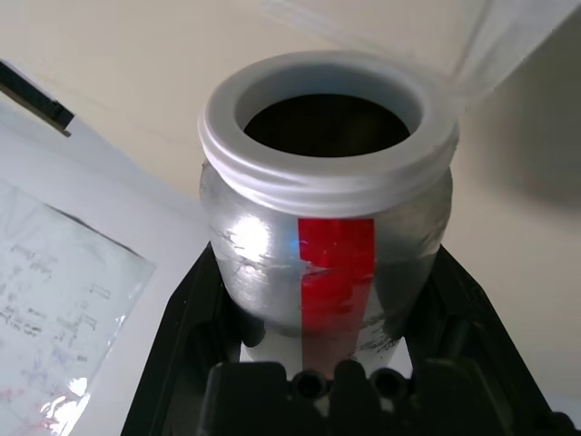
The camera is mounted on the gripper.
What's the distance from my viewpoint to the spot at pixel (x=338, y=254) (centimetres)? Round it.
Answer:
6 cm
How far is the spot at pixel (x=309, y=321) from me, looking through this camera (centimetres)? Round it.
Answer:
7 cm
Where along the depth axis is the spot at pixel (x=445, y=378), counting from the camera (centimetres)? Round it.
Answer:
6 cm
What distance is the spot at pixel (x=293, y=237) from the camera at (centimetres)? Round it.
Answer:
6 cm
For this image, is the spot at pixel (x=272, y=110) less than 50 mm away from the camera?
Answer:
no
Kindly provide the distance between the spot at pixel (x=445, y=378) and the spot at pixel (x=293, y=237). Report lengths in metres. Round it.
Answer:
0.04 m
